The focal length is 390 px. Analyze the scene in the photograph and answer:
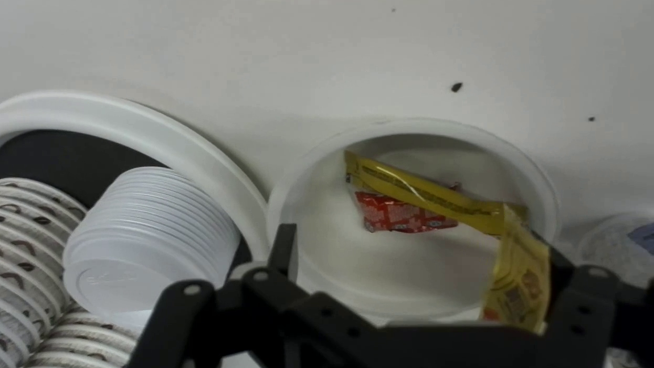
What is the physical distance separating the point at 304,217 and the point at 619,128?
18.5 cm

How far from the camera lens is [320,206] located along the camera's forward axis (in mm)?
261

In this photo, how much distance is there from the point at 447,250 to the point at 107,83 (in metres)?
0.247

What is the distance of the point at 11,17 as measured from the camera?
8.61 inches

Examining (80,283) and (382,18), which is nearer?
(382,18)

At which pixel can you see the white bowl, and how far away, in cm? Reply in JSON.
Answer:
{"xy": [411, 127], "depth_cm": 16.5}

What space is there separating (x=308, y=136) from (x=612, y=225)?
204mm

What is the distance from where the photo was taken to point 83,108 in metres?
0.217

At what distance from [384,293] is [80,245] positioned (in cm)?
18.8

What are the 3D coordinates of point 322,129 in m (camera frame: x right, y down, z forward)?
(-0.003, -0.033, 0.236)

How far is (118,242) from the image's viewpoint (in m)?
0.202

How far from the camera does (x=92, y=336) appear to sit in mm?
242

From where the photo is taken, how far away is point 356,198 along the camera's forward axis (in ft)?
0.858

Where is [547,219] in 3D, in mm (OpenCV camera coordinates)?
(109, 18, 189)

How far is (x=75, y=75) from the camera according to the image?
0.774ft

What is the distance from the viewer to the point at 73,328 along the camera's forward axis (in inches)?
9.58

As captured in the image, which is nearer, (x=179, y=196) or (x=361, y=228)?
(x=179, y=196)

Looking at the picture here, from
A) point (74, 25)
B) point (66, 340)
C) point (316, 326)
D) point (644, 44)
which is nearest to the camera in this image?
point (316, 326)

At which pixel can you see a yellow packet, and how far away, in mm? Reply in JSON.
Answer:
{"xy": [518, 280], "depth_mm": 146}
